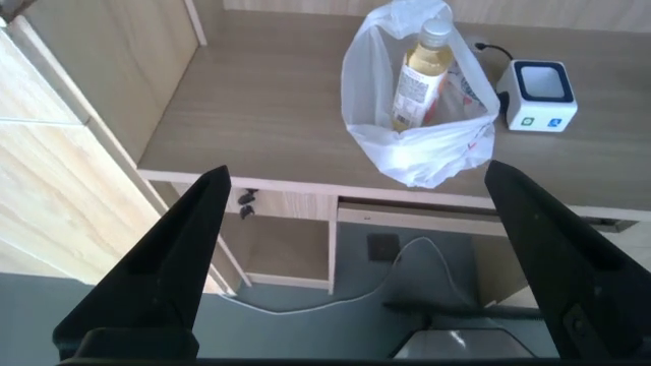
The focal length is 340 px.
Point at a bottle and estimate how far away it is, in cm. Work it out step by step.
Position in the image: (430, 57)
Opposite edges: (402, 68), (442, 83)
Span in the image = √((442 - 402)² + (83 - 68)²) = 43 px
Physical span ≈ 5.8 cm
Depth = focal length · physical span / span in the image = 340 · 5.8 / 43 = 45.9 cm
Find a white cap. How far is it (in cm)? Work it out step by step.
Position in the image: (437, 26)
Opposite edges: (420, 32), (450, 32)
Span in the image = 450 - 420 = 30 px
Physical span ≈ 3.6 cm
Depth = focal length · physical span / span in the image = 340 · 3.6 / 30 = 40.8 cm
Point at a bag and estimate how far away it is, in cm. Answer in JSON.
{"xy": [421, 156], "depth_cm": 44.3}
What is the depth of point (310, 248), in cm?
104.6
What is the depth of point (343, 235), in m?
1.200
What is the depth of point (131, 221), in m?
0.635
